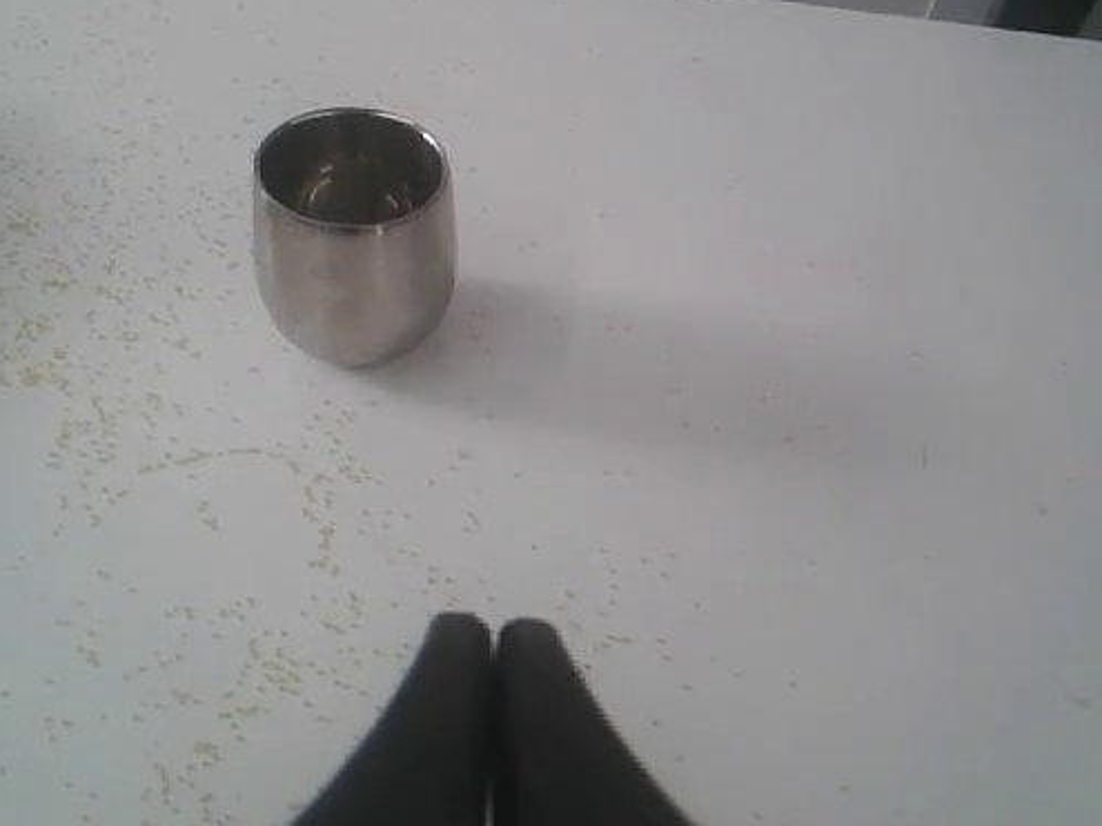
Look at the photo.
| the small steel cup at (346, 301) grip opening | 7.0cm |
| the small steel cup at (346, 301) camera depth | 38.1cm |
